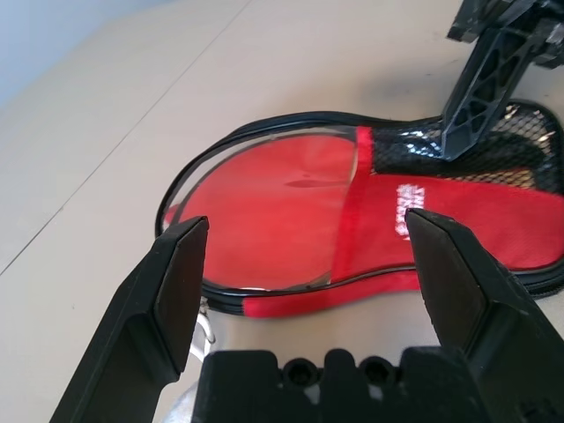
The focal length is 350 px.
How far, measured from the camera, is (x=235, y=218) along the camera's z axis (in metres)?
0.262

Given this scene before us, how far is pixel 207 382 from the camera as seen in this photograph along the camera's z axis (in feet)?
0.197

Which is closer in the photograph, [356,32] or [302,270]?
[302,270]

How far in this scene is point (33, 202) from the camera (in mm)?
425

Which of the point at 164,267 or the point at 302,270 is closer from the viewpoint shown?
the point at 164,267

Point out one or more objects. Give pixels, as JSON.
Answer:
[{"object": "ping-pong paddle", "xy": [272, 216]}]

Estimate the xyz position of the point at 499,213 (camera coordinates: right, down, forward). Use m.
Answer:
(0.125, 0.000, 0.199)

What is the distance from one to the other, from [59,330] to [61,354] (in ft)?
0.078

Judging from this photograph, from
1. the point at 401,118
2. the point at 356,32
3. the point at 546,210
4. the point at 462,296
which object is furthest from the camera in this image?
the point at 356,32

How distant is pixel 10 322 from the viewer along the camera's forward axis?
0.964ft

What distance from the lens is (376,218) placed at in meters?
0.216

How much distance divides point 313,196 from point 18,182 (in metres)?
0.450

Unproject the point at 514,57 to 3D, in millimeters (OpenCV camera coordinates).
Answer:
(125, -84, 186)

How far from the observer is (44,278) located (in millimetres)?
319

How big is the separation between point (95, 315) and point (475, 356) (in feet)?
0.890

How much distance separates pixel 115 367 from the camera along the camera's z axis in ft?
0.225

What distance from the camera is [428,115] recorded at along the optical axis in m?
0.292

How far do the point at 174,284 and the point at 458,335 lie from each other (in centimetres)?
7.1
